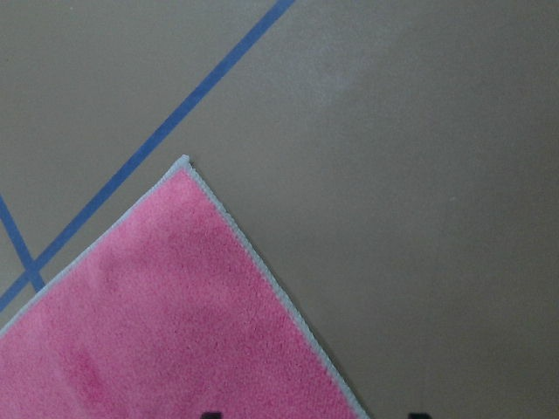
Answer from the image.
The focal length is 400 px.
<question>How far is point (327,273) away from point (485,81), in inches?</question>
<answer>5.1</answer>
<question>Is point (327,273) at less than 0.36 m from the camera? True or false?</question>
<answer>True</answer>
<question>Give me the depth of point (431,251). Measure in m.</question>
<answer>0.204</answer>
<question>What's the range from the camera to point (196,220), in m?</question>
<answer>0.253</answer>
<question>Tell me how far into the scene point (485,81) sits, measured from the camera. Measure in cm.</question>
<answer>20.9</answer>
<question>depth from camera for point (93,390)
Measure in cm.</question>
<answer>25.8</answer>
